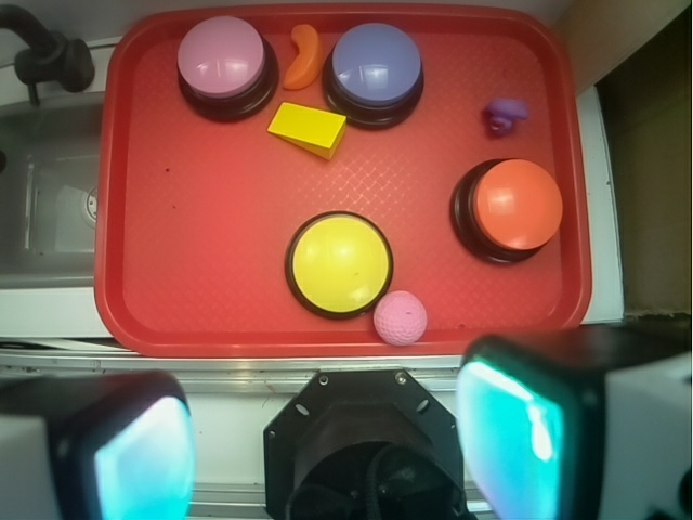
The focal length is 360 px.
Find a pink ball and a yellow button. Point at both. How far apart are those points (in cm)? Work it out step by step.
Pink ball: at (400, 319), depth ≈ 26.8 cm
Yellow button: at (339, 263), depth ≈ 26.4 cm
Offset in the image plane ≈ 6.2 cm
Depth offset = 26.8 − 26.4 = 0.4 cm
Total distance = √(offset in the image plane² + depth offset²) = √(6.2² + 0.4²) = 6.2 cm
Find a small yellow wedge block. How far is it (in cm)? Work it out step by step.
Pixel: (309, 127)
Edge pixels: (298, 147), (316, 108)
Size in the image = √((316 − 298)² + (147 − 108)²) = 43 px
True size ≈ 3.3 cm
Depth = focal length × true size ÷ size in the image = 360 × 3.3 ÷ 43 = 27.6 cm
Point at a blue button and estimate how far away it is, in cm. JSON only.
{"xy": [375, 67], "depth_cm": 27.0}
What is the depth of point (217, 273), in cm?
29.6
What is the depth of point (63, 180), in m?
0.32
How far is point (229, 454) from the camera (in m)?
0.28
